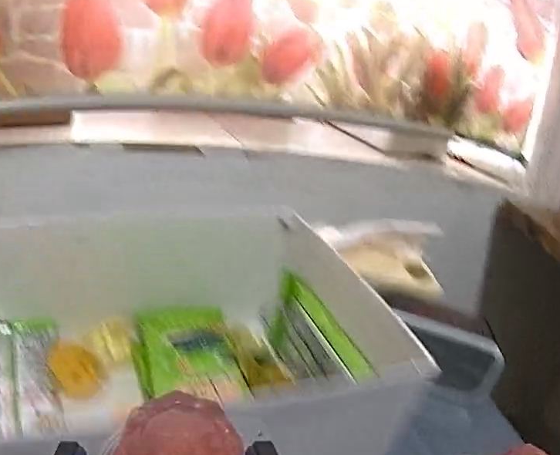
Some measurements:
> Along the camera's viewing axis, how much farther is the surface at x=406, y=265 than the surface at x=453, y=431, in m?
0.093 m farther.
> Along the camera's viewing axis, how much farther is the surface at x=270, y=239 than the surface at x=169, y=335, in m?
0.060 m farther.
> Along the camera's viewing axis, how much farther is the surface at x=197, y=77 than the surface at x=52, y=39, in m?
0.093 m farther.
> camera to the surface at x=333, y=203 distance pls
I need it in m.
It's roughly 0.641 m from the lens.
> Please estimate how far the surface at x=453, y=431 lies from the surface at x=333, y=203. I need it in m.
Roughly 0.341 m.
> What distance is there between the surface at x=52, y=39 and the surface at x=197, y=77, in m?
That's roughly 0.159 m.
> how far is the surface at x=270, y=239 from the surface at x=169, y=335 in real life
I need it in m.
Best guess: 0.125 m.
